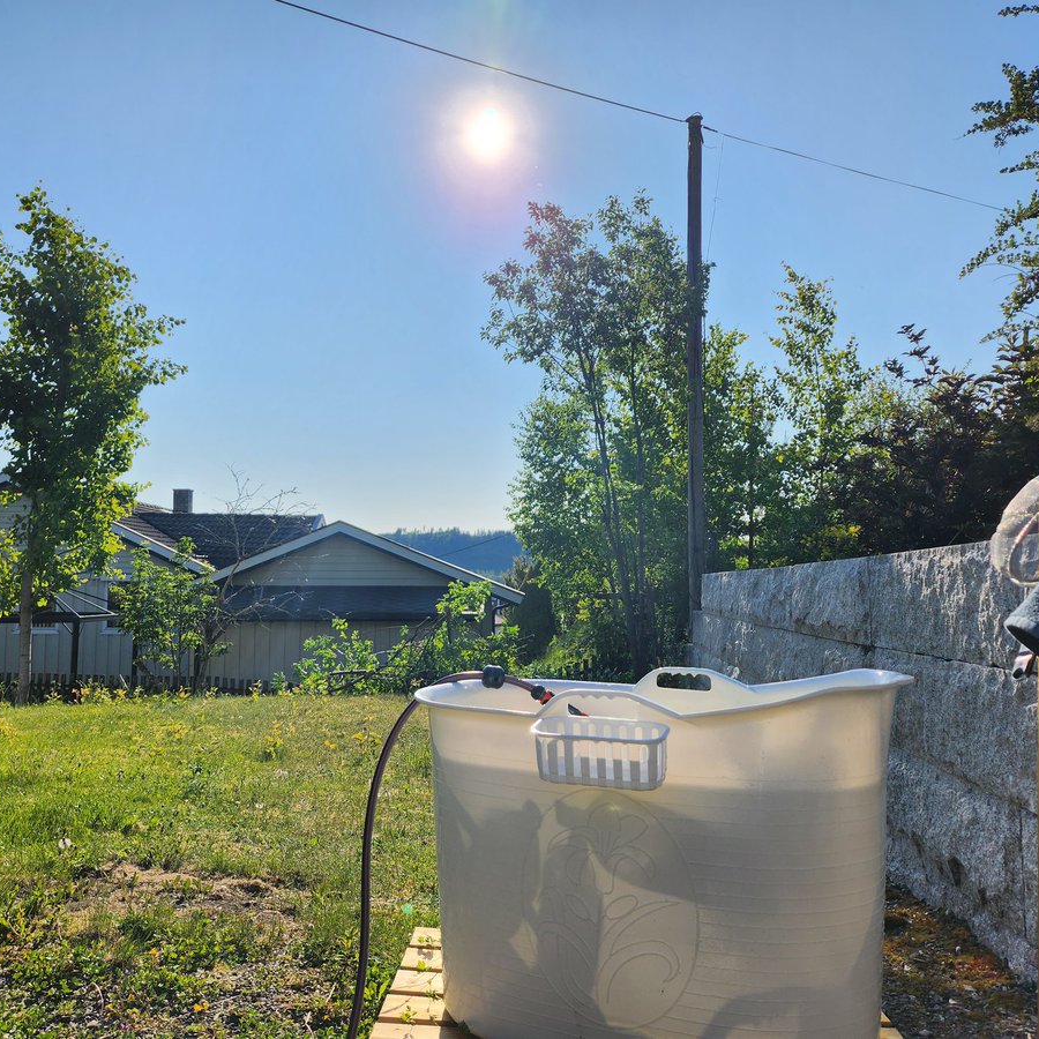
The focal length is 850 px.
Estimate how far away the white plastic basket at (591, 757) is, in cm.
161.4
